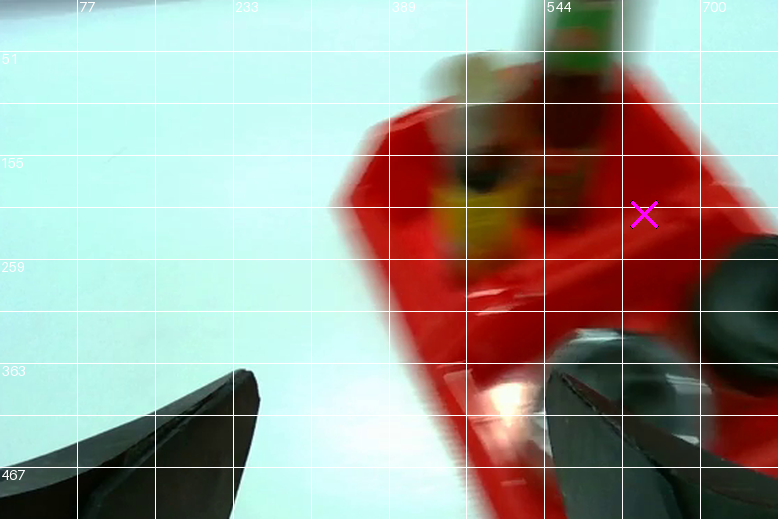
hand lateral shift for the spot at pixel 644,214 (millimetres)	right 116
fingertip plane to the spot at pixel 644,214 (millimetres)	133
